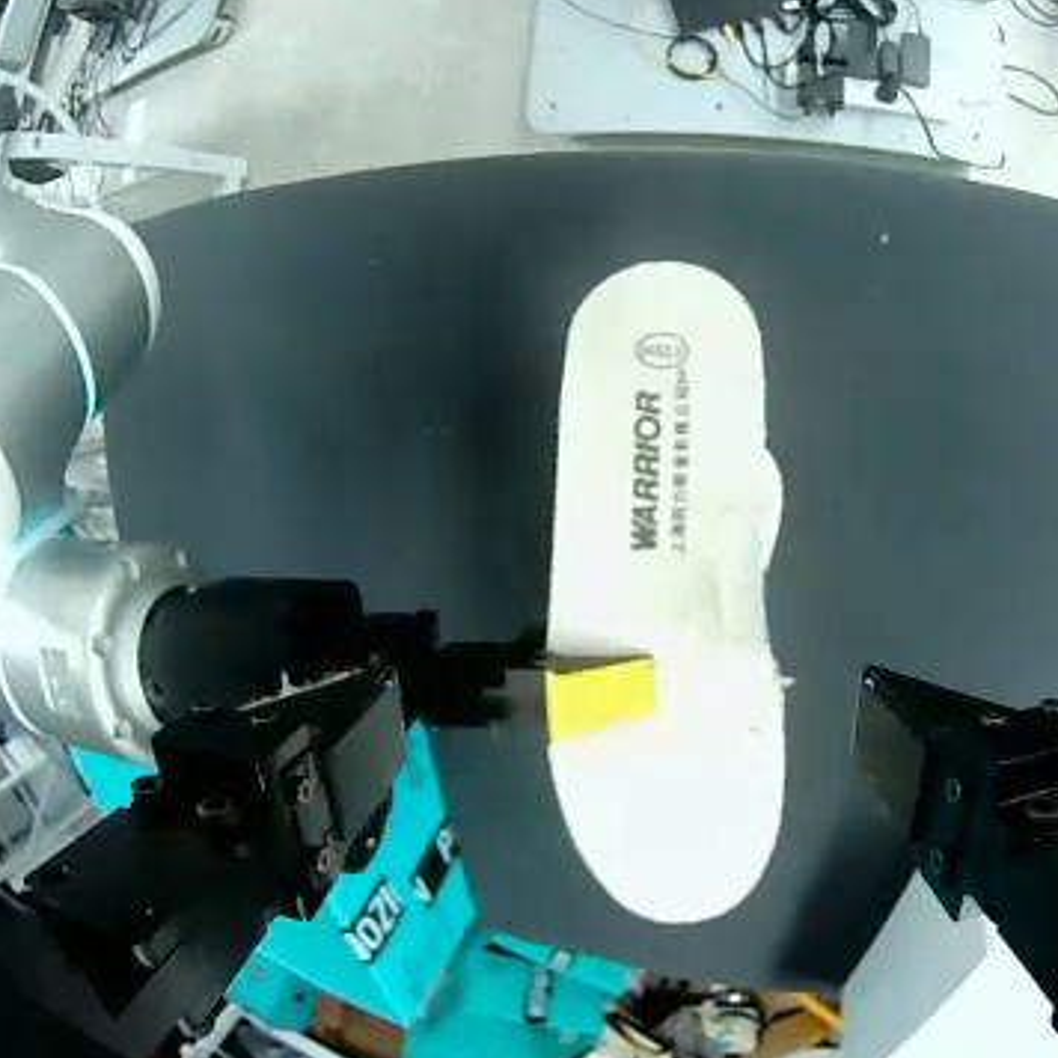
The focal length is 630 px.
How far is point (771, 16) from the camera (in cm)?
79.5
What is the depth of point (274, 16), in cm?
107.5
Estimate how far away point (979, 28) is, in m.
0.720
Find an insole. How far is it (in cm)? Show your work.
Location: (667, 476)
Edge pixels: (551, 592), (765, 592)
Size in pixels = 765 - 551 = 214 px
Real size ≈ 7.0 cm
Depth = focal length · real size / size in pixels = 630 · 7.0 / 214 = 20.6 cm
